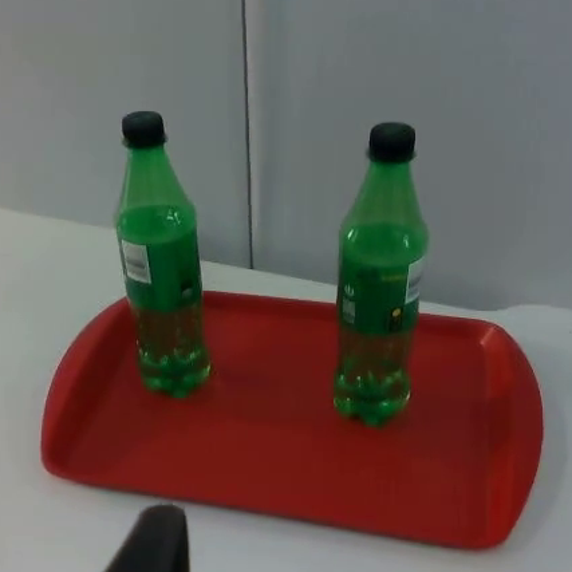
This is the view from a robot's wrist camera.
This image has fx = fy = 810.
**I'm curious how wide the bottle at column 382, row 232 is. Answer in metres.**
around 0.056 m

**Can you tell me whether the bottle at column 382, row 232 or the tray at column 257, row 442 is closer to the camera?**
the bottle

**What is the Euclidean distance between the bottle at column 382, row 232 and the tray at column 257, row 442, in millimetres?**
around 197 mm

